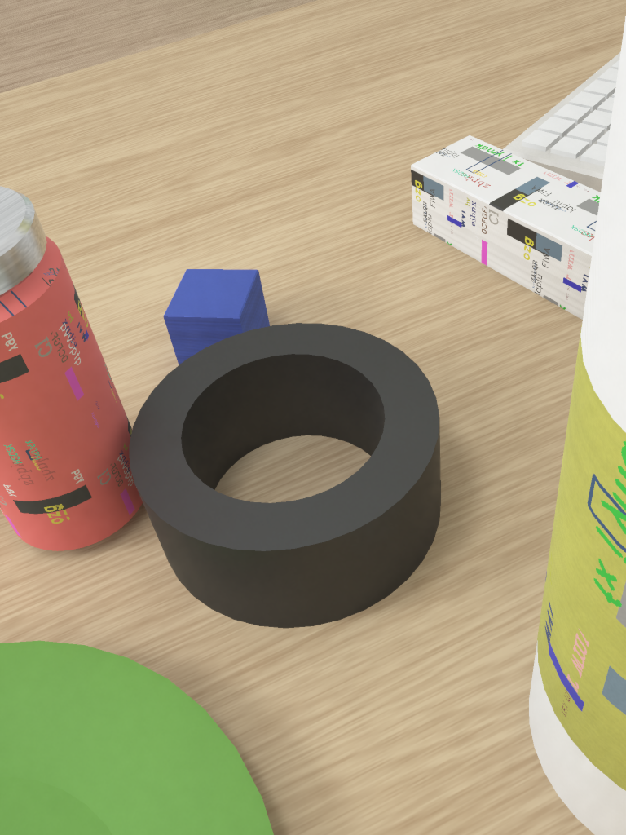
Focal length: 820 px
From the camera's viewpoint, the farther of the block at pixel 213,308 and the roll of tape at pixel 308,537 is the block.
The distance separating the roll of tape at pixel 308,537 and the block at pixel 213,308 is roughly 14.9 centimeters.
Side to side, the width of the roll of tape at pixel 308,537 is about 10.9 centimeters.
